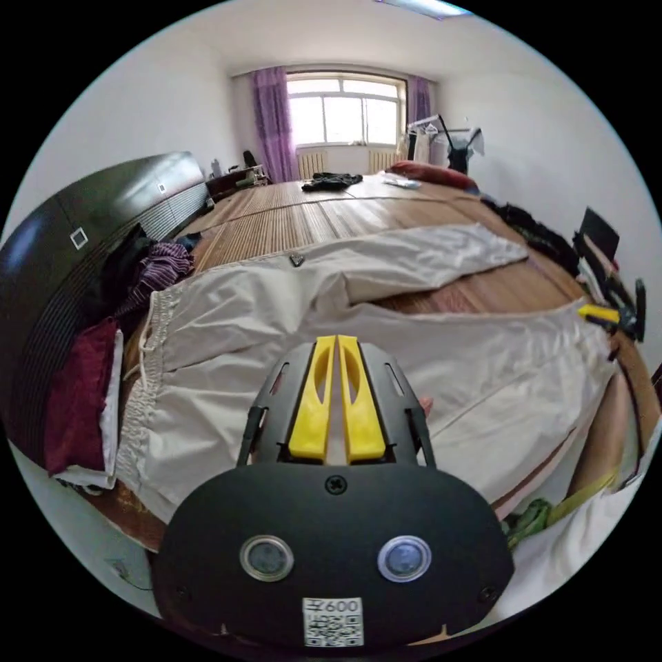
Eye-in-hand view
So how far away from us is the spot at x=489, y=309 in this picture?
~0.345 m
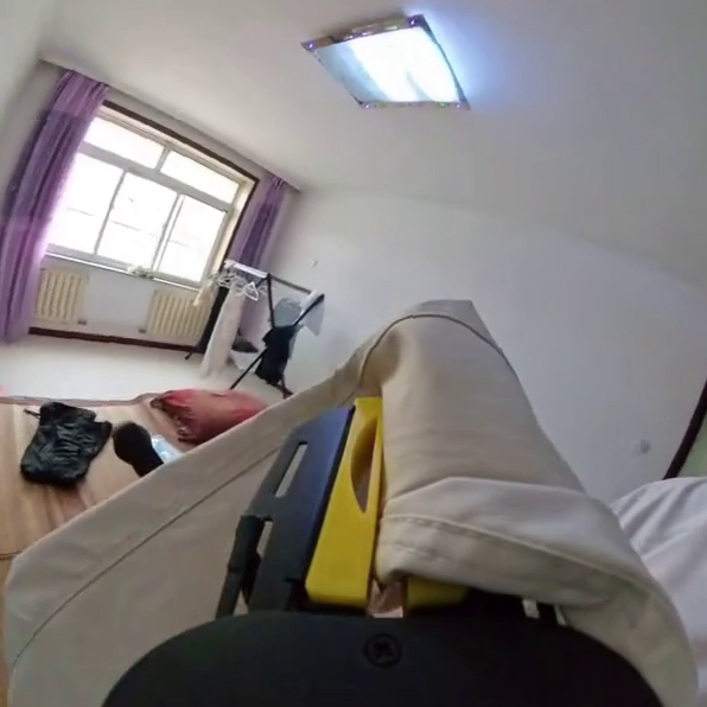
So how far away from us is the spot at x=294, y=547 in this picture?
~0.066 m
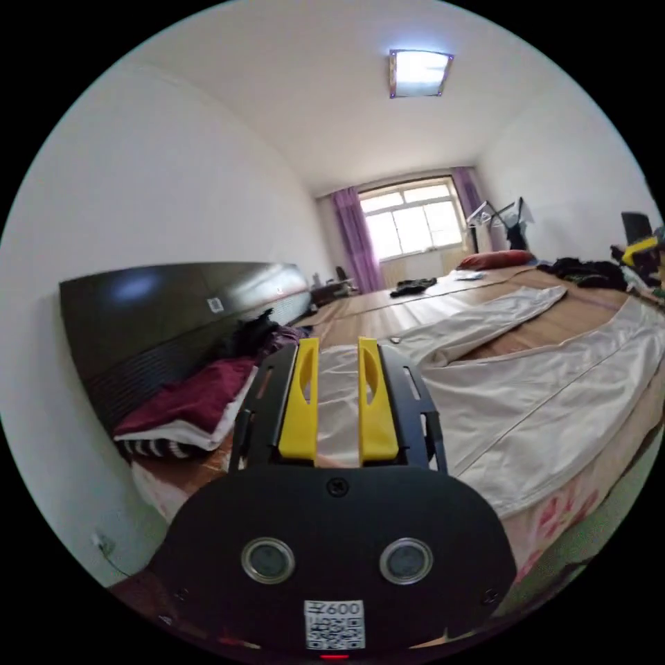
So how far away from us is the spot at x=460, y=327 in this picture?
~0.578 m
